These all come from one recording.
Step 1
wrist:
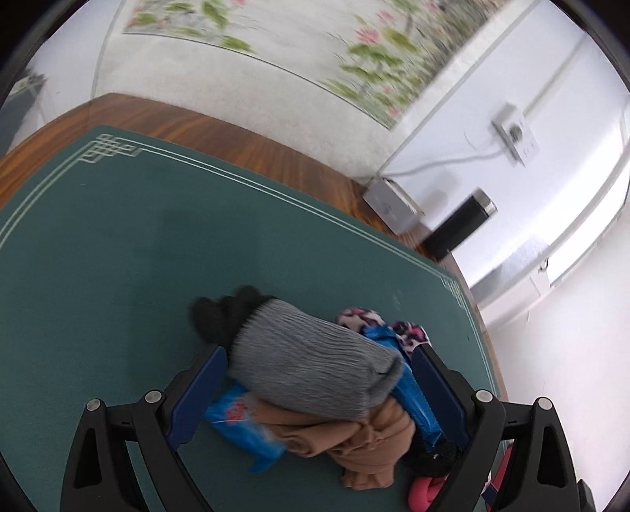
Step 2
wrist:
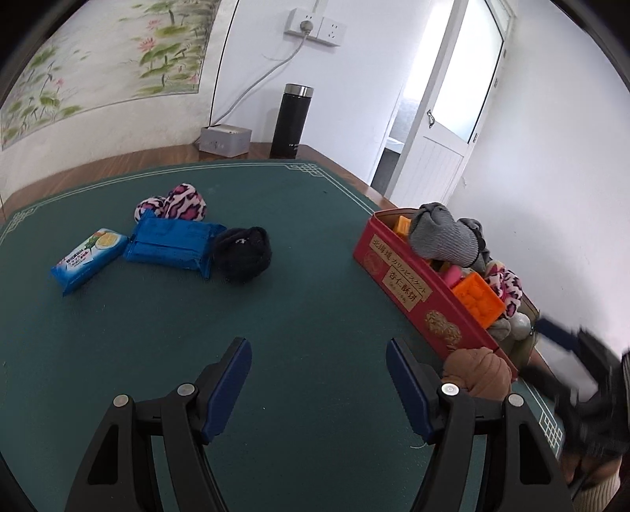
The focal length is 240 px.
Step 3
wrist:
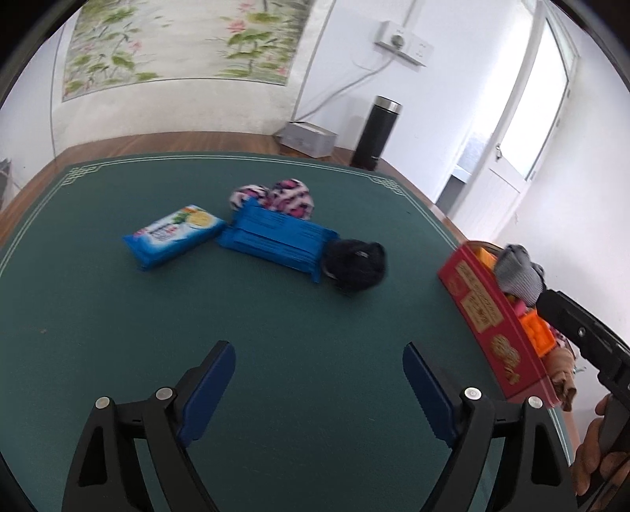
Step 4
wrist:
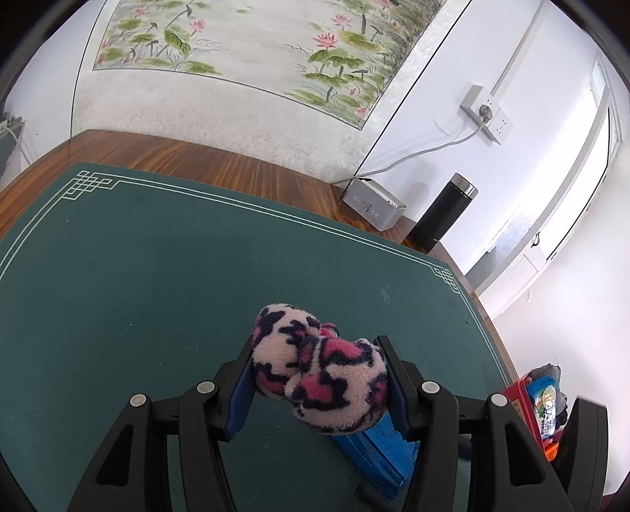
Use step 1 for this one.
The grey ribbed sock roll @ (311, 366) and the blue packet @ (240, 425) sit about 5 centimetres from each other.
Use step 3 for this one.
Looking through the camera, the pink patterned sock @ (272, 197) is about 24 centimetres away.
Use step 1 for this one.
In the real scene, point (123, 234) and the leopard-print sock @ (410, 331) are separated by 26 centimetres, point to point.
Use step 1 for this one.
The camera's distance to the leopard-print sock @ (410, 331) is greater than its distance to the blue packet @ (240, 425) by 9 centimetres.
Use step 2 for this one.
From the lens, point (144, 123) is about 40 centimetres away.
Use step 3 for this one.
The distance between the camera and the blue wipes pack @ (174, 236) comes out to 19 centimetres.
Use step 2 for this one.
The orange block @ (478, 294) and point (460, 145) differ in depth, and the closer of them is the orange block @ (478, 294).
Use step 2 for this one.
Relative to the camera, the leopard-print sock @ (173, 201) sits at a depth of 22 centimetres.
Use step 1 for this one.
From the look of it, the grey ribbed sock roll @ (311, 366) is 11 centimetres from the camera.
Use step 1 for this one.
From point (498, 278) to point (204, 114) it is 116 centimetres.
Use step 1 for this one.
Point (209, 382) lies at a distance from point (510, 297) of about 115 centimetres.
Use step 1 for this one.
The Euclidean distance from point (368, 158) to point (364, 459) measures 54 centimetres.
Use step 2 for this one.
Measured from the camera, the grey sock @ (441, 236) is 22 centimetres away.
